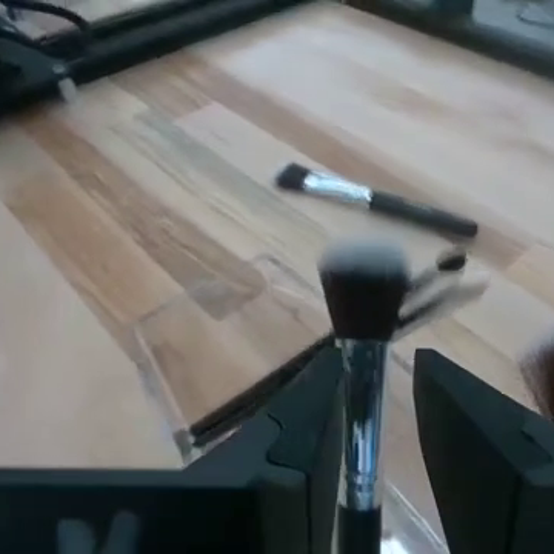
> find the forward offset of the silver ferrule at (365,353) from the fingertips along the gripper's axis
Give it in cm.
About 1.3 centimetres along the axis.
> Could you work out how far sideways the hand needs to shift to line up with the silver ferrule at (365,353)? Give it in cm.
Probably 0.2 centimetres left.
